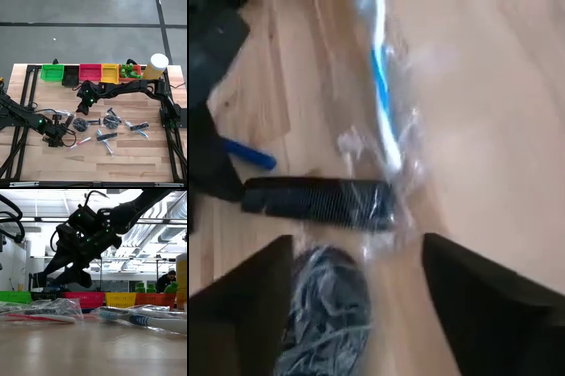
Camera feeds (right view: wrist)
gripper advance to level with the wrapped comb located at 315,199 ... 104 millimetres
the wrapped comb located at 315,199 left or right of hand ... Left
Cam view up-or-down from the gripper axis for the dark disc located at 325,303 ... Down
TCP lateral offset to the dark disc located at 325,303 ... Left by 14 millimetres
